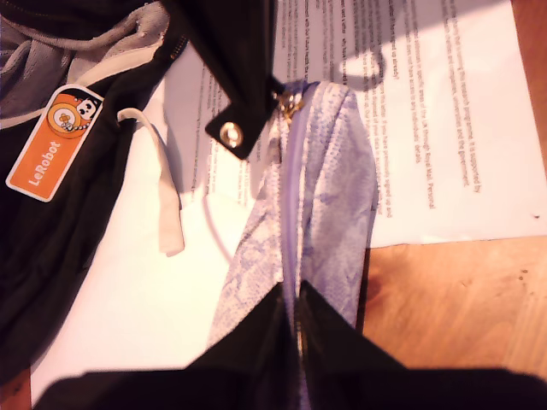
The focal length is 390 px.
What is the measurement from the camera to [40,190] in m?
0.322

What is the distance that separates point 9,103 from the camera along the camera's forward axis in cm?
31.7

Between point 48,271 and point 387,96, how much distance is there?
0.259 meters

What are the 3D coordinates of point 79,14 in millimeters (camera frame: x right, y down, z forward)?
(-164, -161, 318)

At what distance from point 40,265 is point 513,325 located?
0.296m

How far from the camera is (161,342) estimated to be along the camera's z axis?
24.4 centimetres

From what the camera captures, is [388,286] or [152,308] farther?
[152,308]

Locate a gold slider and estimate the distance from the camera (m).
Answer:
[290,104], 0.149 m

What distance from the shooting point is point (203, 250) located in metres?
0.249

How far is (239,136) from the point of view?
0.554 ft

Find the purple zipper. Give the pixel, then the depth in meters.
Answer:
(293, 179), 0.137 meters

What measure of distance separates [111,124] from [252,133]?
17.1 cm

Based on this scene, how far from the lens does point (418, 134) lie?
209mm

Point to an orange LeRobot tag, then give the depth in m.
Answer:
[55, 141], 0.321 m

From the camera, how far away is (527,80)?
0.630 ft

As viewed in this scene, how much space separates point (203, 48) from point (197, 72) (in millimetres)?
163

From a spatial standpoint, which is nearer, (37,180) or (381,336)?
(381,336)

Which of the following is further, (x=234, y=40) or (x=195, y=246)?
(x=195, y=246)

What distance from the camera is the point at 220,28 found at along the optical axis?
0.144 m

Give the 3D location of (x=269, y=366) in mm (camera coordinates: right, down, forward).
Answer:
(-2, 37, 92)
